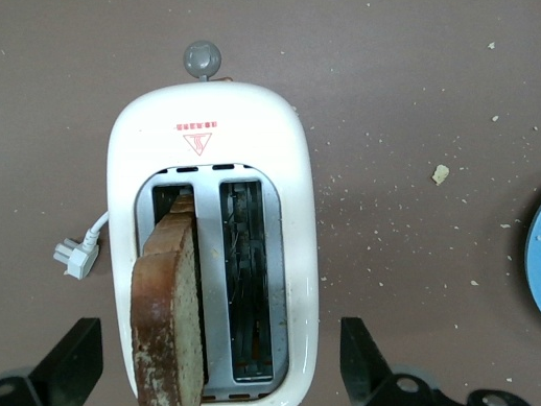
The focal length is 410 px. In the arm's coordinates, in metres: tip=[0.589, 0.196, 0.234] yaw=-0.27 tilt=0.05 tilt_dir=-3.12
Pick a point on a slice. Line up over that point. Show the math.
Slice: pixel (164, 304)
Going straight down, the gripper lands at: (239, 253)
Gap right in the picture ≈ -0.027 m
Gap up in the picture ≈ 0.004 m
Picture right, in the arm's axes = (cos(yaw), sin(yaw)) = (cos(-0.27), sin(-0.27)) = (0.964, -0.267)
Picture up, in the arm's axes = (-sin(yaw), cos(yaw)) = (0.267, 0.964)
Move = gap right * picture right + gap up * picture up = -0.027 * (0.964, -0.267) + 0.004 * (0.267, 0.964) = (-0.025, 0.011) m
Goal = tip + move = (0.589, 0.196) + (-0.025, 0.011) = (0.564, 0.207) m
Length of the move = sqrt((-0.025)^2 + 0.011^2) = 0.027 m
Lined up before the move (within 0.02 m)? 0.027 >= 0.02, so no
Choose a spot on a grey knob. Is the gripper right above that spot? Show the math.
Grey knob: pixel (201, 54)
Going straight down, the gripper lands at: (239, 253)
Gap right in the picture ≈ -0.022 m
Gap up in the picture ≈ 0.128 m
Picture right, in the arm's axes = (cos(yaw), sin(yaw)) = (cos(-0.27), sin(-0.27)) = (0.964, -0.267)
Picture up, in the arm's axes = (-sin(yaw), cos(yaw)) = (0.267, 0.964)
Move = gap right * picture right + gap up * picture up = -0.022 * (0.964, -0.267) + 0.128 * (0.267, 0.964) = (0.013, 0.129) m
Goal = tip + move = (0.589, 0.196) + (0.013, 0.129) = (0.602, 0.325) m
Length of the move = sqrt(0.013^2 + 0.129^2) = 0.130 m
Lined up (within 0.02 m)? 0.130 >= 0.02, so no
